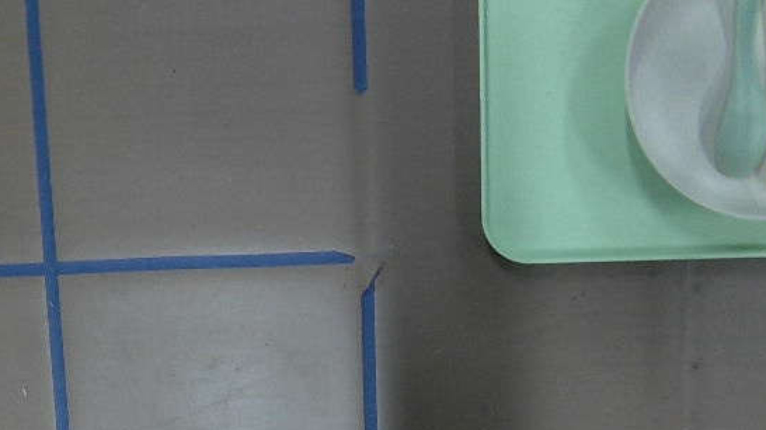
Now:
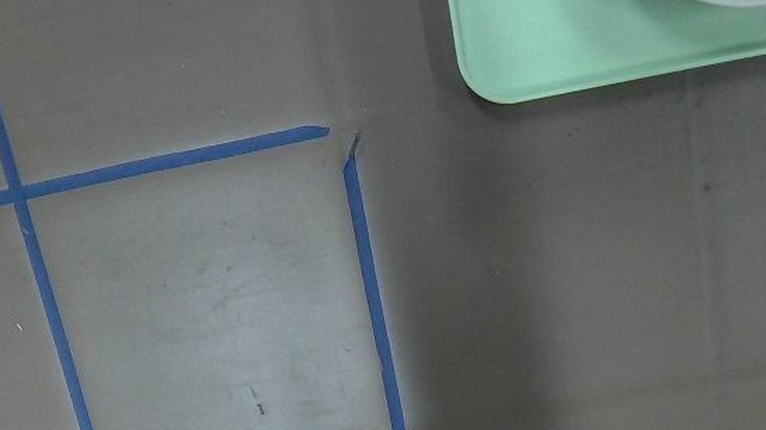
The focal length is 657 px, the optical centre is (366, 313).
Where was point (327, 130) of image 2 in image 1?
[352, 258]
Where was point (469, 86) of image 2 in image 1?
[488, 241]
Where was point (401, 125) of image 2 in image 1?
[422, 264]
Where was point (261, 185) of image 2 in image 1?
[283, 297]
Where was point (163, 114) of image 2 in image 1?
[203, 218]
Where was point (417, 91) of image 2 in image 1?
[441, 237]
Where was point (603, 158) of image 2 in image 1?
[603, 325]
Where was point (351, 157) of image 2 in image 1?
[371, 286]
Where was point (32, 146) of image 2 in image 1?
[75, 227]
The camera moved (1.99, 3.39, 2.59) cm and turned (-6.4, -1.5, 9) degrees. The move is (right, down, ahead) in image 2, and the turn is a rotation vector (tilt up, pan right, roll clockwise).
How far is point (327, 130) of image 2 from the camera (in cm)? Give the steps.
Same point in image 1: (352, 258)
Lens distortion: small
Without the rotation = (352, 258) rotated by (6.4, 1.5, -9) degrees = (355, 185)
Shift in y = 185 − 130 = 55 px
Pixels from centre = 185 − 313 = -128 px
Depth = (focal length × move down − pixels from centre × move ahead) / shift = (657 × 3.39 − (-128) × 2.59) / 55 = (2227.23 − (-331.52)) / 55 = 2558.75 / 55 = 46.5 cm
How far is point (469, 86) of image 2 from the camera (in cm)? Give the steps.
Same point in image 1: (488, 241)
Lens distortion: small
Without the rotation = (488, 241) rotated by (6.4, 1.5, -9) degrees = (490, 145)
Shift in y = 145 − 86 = 59 px
Pixels from centre = 145 − 313 = -168 px
Depth = (focal length × move down − pixels from centre × move ahead) / shift = (657 × 3.39 − (-168) × 2.59) / 59 = (2227.23 − (-435.12)) / 59 = 2662.35 / 59 = 45.1 cm
